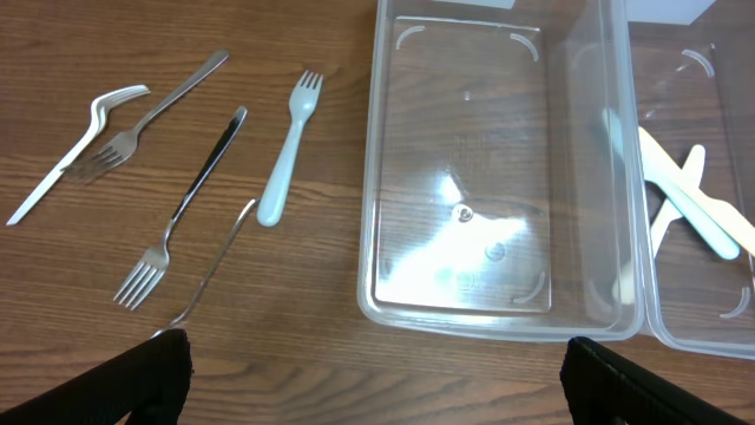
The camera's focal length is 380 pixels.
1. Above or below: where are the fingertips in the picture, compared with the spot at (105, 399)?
The fingertips appear above the spot at (105, 399) in the picture.
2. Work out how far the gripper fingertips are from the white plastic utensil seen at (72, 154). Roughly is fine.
My estimate: 39 cm.
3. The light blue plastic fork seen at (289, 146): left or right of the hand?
Looks like left.
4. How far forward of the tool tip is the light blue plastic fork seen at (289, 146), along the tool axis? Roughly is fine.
28 cm forward.
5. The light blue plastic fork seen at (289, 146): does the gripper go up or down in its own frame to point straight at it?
Move down.
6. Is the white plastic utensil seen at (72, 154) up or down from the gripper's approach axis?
Go down.
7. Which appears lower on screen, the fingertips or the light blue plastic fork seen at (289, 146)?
In the camera image, the fingertips appear lower than the light blue plastic fork seen at (289, 146).
